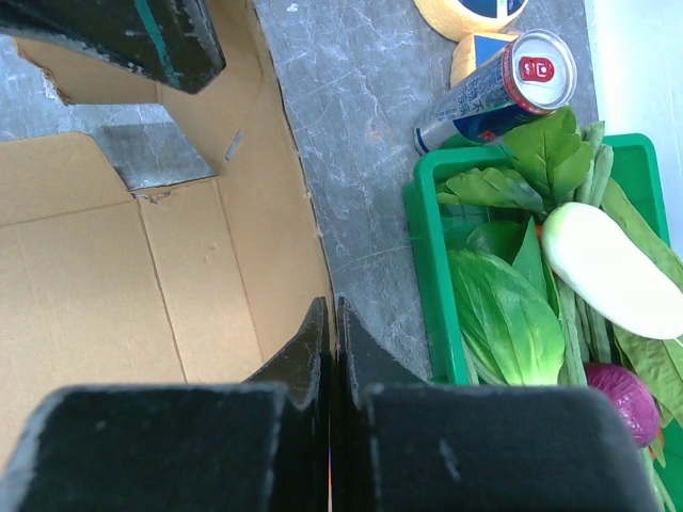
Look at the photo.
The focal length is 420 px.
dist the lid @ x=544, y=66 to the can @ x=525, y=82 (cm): 1.8
